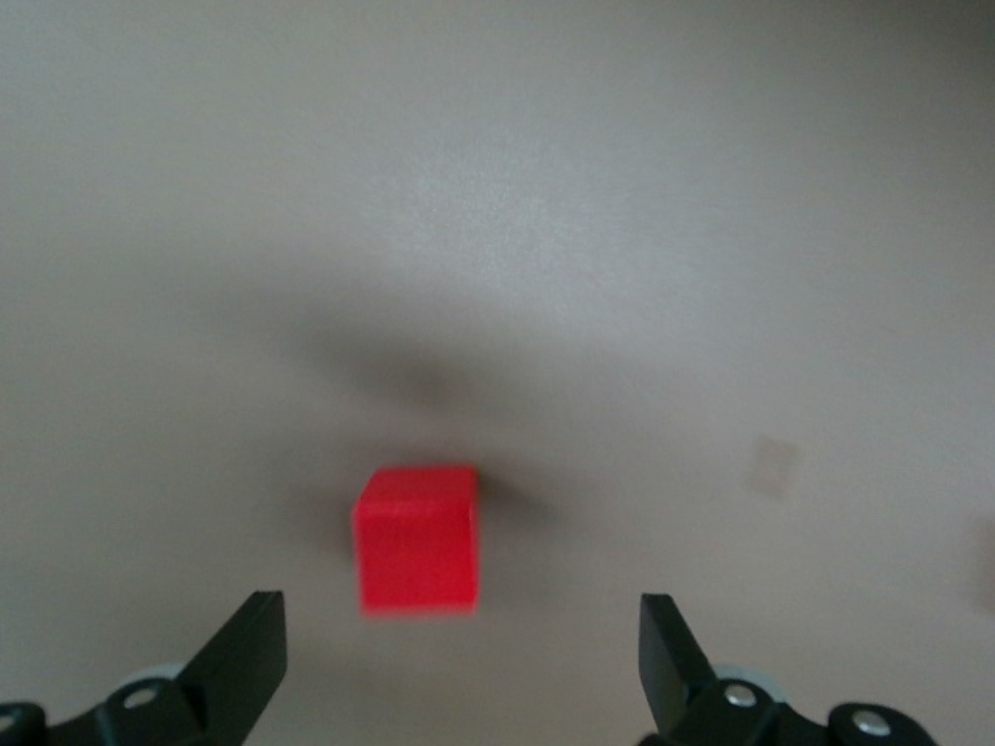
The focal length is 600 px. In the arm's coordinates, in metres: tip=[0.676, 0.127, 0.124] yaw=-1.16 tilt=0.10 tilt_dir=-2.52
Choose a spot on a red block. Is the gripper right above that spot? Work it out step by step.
Red block: pixel (415, 512)
Going straight down, the gripper lands at: (473, 481)
Offset right in the image ≈ -0.022 m
Offset up in the image ≈ -0.007 m
Image right, in the arm's axes = (cos(yaw), sin(yaw)) = (cos(-1.16), sin(-1.16)) = (0.399, -0.917)
Image up, in the arm's axes = (-sin(yaw), cos(yaw)) = (0.917, 0.399)
Move = offset right × image right + offset up × image up = -0.022 × (0.399, -0.917) + (-0.007) × (0.917, 0.399) = (-0.015, 0.017) m
New position = tip + move = (0.676, 0.127) + (-0.015, 0.017) = (0.661, 0.144) m
Distance to move = √((-0.015)² + 0.017²) = 0.023 m
Lined up (within 0.02 m)? 0.023 ≥ 0.02, so no
